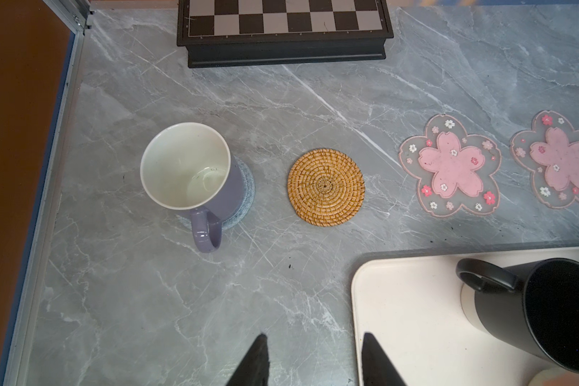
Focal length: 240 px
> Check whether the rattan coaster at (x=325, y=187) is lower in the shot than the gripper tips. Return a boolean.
False
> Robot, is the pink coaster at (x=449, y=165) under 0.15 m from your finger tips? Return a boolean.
False
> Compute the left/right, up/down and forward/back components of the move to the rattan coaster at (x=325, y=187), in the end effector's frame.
0.017 m right; 0.034 m down; 0.250 m forward
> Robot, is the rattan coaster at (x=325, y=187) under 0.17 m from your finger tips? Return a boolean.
False
